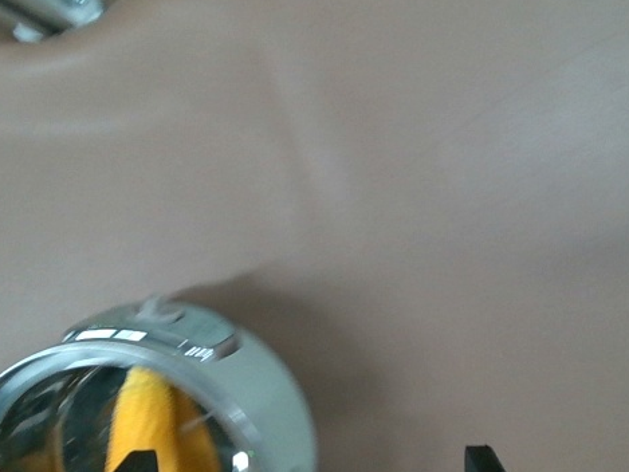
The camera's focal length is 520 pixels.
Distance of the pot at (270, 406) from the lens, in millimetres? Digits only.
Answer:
363
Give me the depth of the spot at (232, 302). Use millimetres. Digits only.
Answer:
458
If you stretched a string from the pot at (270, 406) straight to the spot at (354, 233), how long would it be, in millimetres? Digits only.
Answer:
158
